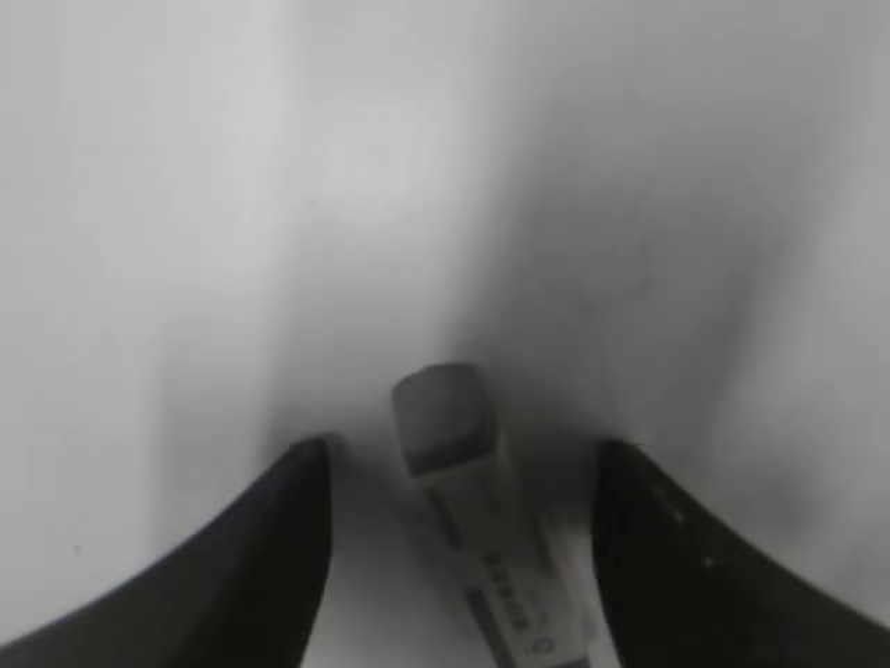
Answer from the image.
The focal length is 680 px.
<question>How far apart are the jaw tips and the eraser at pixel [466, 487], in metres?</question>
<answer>0.005 m</answer>
